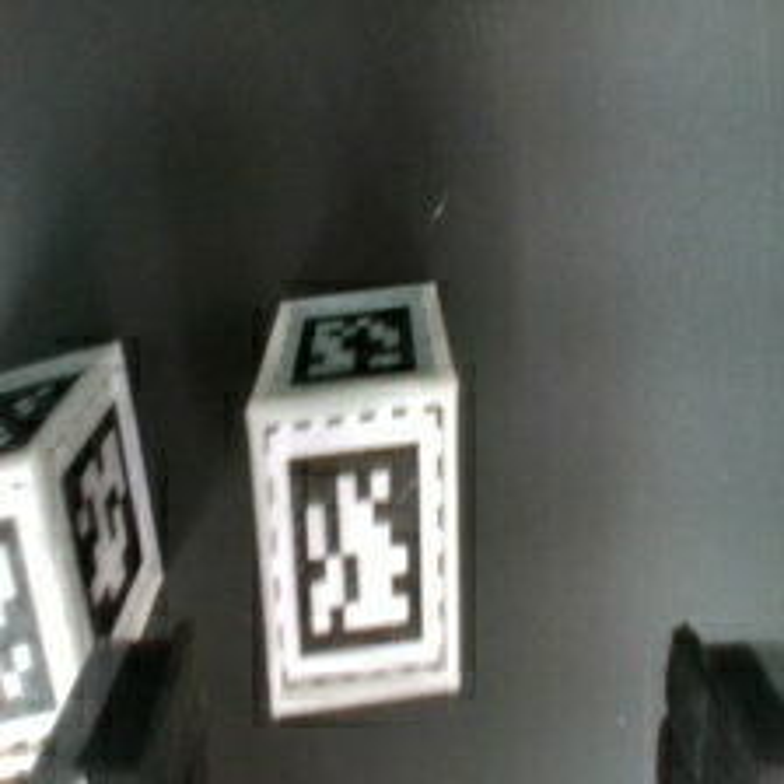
<question>Where along the depth axis is the block at column 351, row 411, counting from the camera? Round it. Tell me briefly.</question>
<answer>The block at column 351, row 411 has a depth from the camera of 8 cm.</answer>
<question>Is the block at column 351, row 411's width under 1 cm?</question>
<answer>No</answer>
